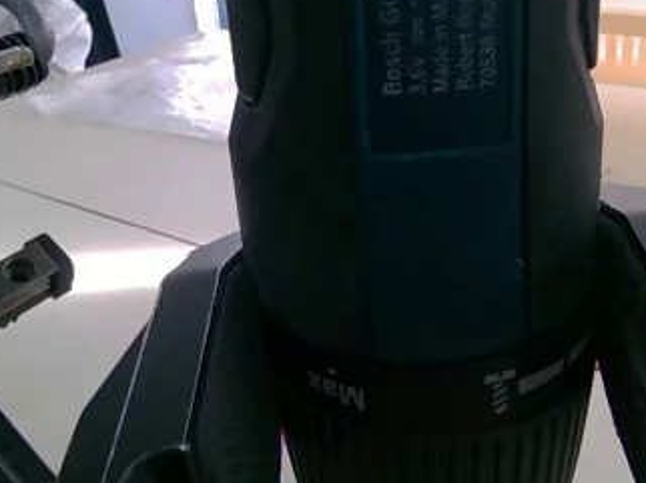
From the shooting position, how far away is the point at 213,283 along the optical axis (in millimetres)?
81

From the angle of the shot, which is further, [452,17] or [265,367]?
[265,367]

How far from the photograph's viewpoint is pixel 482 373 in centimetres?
7.4

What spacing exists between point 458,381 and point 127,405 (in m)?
0.030

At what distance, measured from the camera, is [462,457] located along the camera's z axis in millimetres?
80

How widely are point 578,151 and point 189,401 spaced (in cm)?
4.0

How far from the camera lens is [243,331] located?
0.081 metres

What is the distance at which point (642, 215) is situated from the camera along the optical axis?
78 mm

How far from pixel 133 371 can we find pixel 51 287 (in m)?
0.123

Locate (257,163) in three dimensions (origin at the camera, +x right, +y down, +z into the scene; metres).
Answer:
(-0.006, -0.007, 0.073)

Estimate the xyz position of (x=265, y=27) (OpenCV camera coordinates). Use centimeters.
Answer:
(-0.5, -1.8, 6.6)

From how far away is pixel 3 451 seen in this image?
0.139 metres

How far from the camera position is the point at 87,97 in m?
0.709

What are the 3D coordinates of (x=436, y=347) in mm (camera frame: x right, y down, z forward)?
(10, 10, 72)

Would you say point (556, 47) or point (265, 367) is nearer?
point (556, 47)

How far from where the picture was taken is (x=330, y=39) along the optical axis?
0.062 m

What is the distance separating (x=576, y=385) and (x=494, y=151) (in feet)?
0.100

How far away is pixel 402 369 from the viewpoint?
7.4 cm
